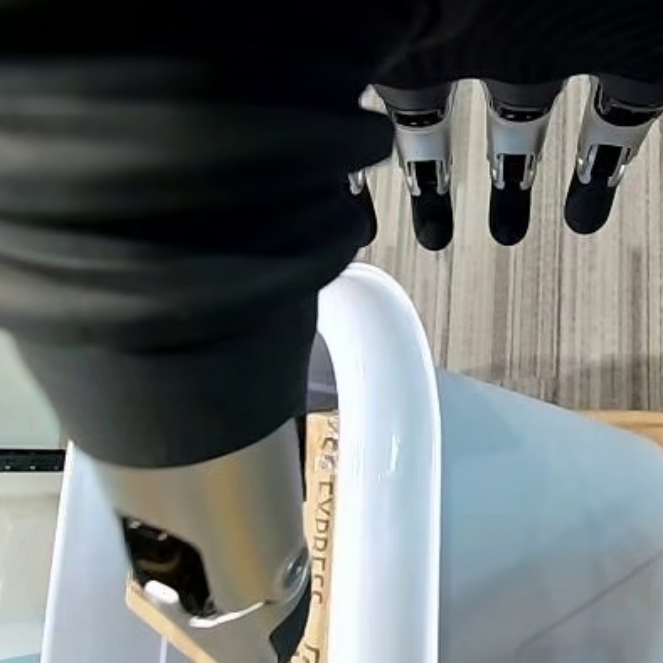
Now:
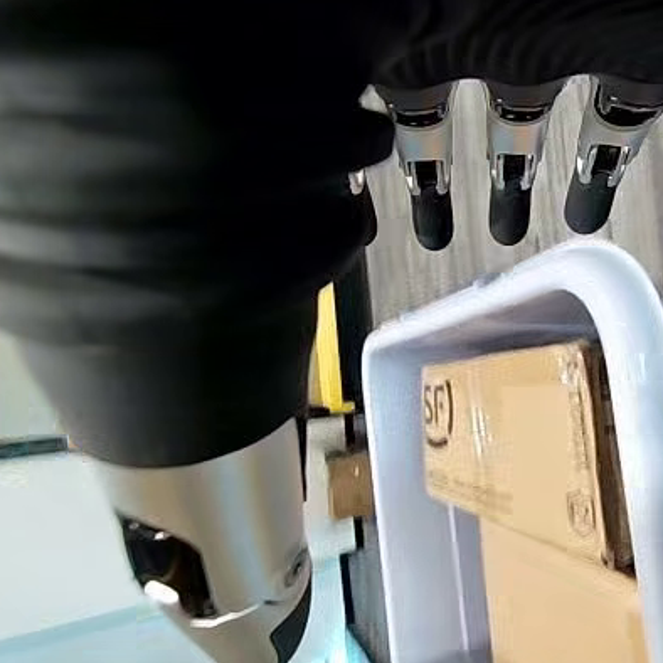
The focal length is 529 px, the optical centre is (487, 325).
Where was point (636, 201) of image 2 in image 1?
[477, 280]
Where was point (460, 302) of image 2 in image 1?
hidden
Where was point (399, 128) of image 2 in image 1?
on the gripper
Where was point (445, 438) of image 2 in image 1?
hidden
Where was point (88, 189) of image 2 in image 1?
on the gripper
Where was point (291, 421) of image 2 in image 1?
on the gripper
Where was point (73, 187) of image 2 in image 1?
on the gripper
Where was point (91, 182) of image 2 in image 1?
on the gripper
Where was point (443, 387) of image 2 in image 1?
hidden
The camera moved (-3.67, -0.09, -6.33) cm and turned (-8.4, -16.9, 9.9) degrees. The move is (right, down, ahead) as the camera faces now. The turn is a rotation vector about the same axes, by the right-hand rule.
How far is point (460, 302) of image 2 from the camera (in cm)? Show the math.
Same point in image 1: hidden, so can't triangulate
Depth by eye ≈ 35.3 cm
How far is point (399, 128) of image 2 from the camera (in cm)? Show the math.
Same point in image 1: it moves with the camera, so can't triangulate
Depth by eye ≈ 13.5 cm
